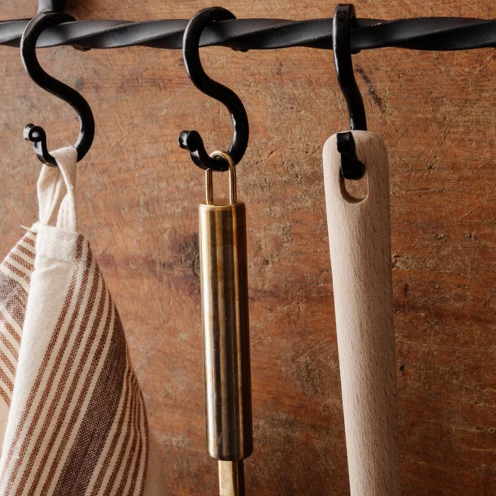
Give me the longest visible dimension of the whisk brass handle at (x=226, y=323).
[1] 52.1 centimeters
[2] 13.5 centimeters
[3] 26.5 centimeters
2
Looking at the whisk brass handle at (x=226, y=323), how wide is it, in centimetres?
1.9 centimeters
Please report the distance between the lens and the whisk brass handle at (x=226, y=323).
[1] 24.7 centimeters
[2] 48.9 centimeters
2
